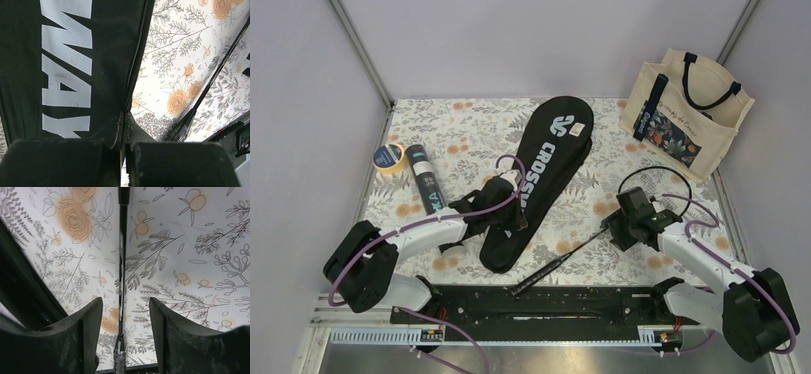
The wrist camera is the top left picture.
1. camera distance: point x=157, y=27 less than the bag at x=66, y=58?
No.
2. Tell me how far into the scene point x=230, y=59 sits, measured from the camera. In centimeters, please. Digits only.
27.6
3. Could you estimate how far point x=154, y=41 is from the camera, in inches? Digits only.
7.9
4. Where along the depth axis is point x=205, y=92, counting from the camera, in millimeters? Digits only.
259
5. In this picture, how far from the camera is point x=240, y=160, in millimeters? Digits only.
379
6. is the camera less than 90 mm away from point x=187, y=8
No.
